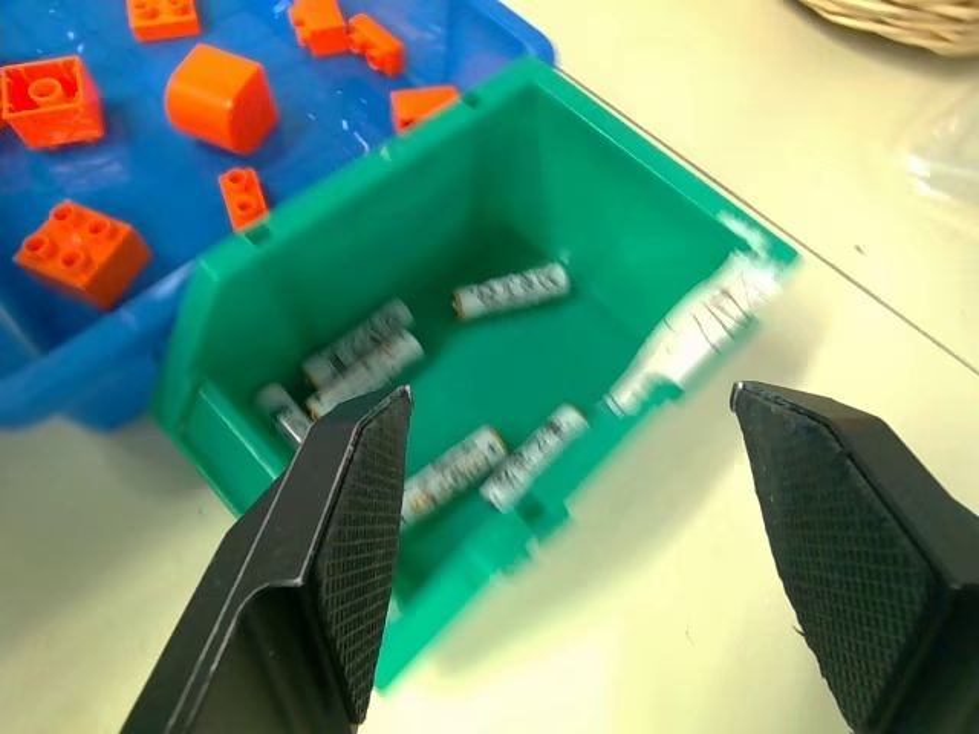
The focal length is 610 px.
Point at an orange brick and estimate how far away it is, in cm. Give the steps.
Position in the image: (86, 253)
Endpoints: (63, 290), (106, 217)
Apparent size = sqrt((106 - 63)^2 + (290 - 217)^2) = 85 px
Physical size: about 3.2 cm
Depth = focal length * physical size / apparent size = 610 * 3.2 / 85 = 23.0 cm
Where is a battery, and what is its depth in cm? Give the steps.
Position in the image: (470, 459)
Endpoints: (437, 459), (461, 491)
Apparent size = sqrt((461 - 437)^2 + (491 - 459)^2) = 40 px
Physical size: about 1.4 cm
Depth = focal length * physical size / apparent size = 610 * 1.4 / 40 = 21.4 cm
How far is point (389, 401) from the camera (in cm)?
9.0
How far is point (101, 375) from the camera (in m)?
0.167
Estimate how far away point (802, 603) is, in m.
0.082
